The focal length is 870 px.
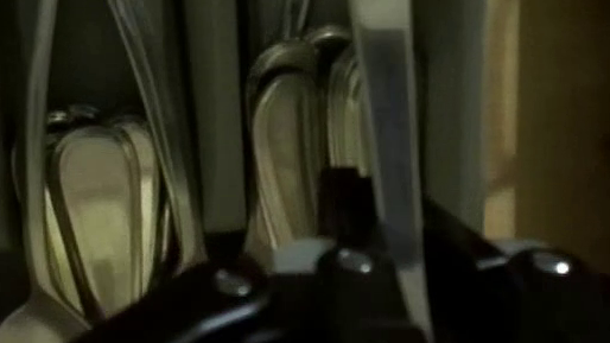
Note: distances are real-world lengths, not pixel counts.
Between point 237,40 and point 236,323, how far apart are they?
123 millimetres

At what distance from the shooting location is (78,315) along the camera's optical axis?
8.85 inches

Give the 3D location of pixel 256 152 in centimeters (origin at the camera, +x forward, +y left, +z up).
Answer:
(22.0, 1.2, 0.5)

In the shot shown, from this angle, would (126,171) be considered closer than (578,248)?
Yes

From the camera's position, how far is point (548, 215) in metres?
0.274

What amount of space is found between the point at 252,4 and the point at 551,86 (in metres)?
0.094

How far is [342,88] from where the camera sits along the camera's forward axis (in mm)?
219

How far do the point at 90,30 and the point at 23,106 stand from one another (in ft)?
0.088

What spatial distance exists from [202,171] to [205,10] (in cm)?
4.3

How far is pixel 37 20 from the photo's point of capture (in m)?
0.207

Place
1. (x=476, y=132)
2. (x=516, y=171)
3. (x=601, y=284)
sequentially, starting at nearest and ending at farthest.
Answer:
1. (x=601, y=284)
2. (x=476, y=132)
3. (x=516, y=171)

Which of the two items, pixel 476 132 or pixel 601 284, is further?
pixel 476 132

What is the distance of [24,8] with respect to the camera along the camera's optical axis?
0.207 m

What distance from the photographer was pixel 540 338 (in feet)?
0.356

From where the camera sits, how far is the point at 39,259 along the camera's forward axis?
21.8cm

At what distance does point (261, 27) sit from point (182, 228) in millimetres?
57

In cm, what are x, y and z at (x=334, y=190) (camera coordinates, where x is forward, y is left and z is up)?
(15.9, -0.5, -0.3)

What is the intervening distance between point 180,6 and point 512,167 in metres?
0.112

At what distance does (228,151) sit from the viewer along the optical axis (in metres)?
0.222

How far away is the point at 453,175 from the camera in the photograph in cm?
22.0

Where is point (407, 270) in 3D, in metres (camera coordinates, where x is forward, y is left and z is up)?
(0.140, -0.016, -0.015)

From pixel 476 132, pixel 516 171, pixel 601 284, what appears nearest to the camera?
pixel 601 284
